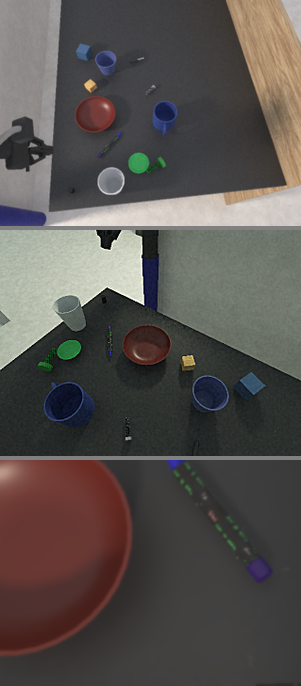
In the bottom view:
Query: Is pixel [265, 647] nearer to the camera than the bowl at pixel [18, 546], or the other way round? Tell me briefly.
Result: Looks like pixel [265, 647].
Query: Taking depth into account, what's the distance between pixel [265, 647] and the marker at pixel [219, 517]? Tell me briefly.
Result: Around 98 millimeters.
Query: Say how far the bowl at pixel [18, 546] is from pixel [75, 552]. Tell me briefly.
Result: Straight line: 43 millimeters.
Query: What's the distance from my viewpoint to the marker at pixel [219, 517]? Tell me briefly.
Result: It's roughly 403 millimeters from the lens.
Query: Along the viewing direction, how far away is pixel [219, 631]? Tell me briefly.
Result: The depth is 396 millimeters.
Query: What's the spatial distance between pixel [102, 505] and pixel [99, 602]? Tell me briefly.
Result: Straight line: 76 millimeters.
